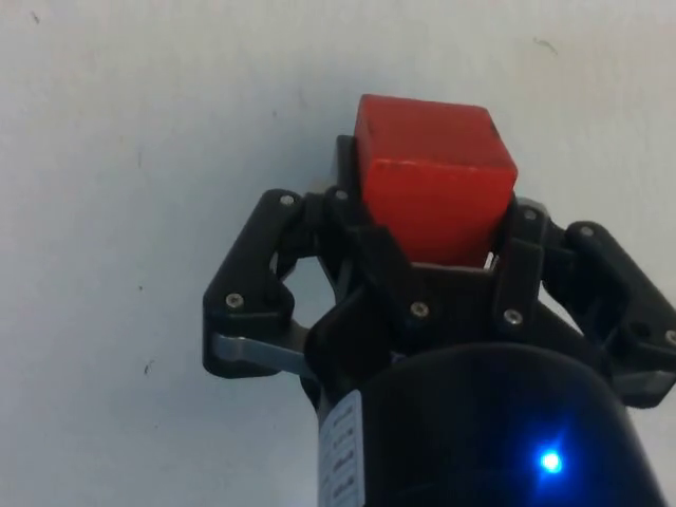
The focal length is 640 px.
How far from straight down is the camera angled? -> about 36°
